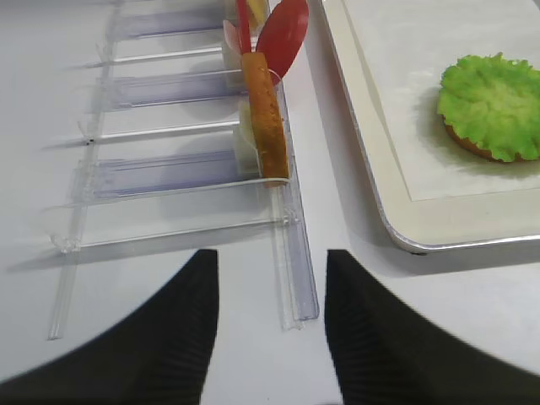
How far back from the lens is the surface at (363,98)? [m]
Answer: Estimated at 0.409 metres.
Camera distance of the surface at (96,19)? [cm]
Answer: Maybe 52.1 centimetres.
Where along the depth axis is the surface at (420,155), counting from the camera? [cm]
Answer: About 38.2 centimetres from the camera.
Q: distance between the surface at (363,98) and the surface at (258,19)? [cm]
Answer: Around 14.4 centimetres, point to point.
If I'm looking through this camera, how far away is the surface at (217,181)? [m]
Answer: It's 0.379 metres away.
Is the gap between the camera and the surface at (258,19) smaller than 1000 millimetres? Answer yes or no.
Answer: Yes.
